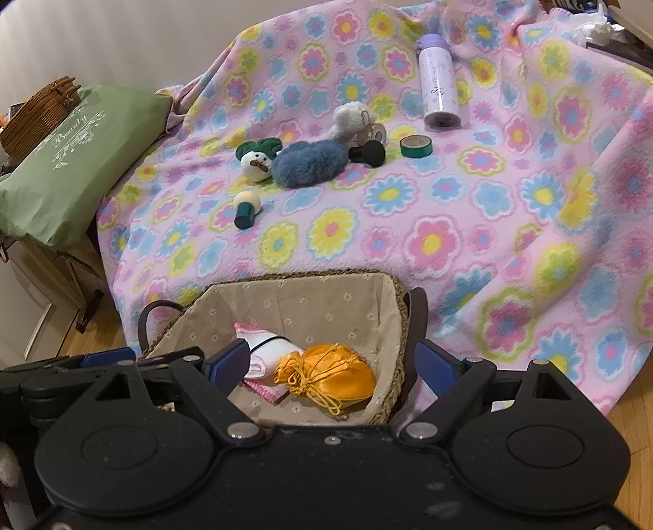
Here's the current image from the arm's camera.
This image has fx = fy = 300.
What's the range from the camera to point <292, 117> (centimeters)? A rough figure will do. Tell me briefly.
The depth of point <292, 117> is 54cm.

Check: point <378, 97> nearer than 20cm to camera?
Nope.

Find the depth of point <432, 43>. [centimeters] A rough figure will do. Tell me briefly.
Point <432, 43> sits 41cm from the camera.

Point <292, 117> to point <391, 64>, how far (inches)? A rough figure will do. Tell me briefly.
Going straight from point <292, 117> to point <391, 64> covers 9in.

